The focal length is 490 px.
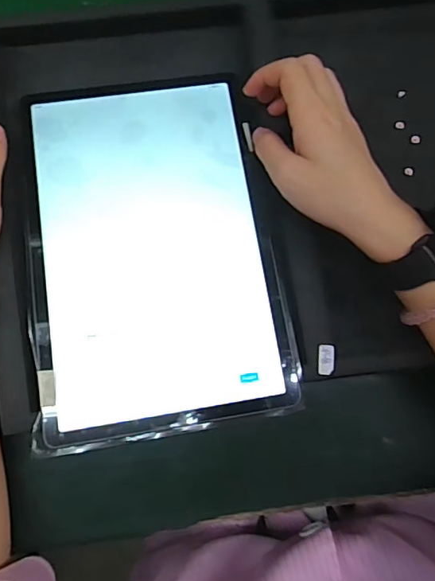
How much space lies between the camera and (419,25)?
377mm

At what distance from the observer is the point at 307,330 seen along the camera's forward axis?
13.31 inches

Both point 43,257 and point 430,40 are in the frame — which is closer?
point 43,257

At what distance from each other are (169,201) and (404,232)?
0.535 feet

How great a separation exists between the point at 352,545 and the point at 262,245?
0.701ft

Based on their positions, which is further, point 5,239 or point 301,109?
point 5,239

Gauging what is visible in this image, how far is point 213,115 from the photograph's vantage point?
365 mm

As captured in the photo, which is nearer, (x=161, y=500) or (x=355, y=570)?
(x=355, y=570)

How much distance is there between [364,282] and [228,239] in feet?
0.324

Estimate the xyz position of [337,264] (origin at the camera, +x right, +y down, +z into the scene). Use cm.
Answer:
(8.2, -1.8, 33.3)

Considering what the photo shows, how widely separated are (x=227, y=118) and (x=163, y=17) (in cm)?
9.1

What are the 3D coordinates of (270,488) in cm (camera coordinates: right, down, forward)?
(3.9, 14.6, 36.0)

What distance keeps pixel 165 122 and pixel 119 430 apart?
0.221 m

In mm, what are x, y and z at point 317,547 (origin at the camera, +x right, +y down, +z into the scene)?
(67, 170, 323)

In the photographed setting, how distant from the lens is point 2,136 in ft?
1.110

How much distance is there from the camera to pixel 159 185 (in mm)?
356

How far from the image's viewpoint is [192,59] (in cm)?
37.4

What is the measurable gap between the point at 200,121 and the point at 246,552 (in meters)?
0.336

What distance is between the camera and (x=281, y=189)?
30.4 centimetres

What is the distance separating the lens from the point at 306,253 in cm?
34.0

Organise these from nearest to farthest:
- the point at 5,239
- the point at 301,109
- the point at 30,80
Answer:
1. the point at 301,109
2. the point at 5,239
3. the point at 30,80

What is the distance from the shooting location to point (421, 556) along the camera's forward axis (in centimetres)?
31.8

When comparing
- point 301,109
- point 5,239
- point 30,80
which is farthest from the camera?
point 30,80
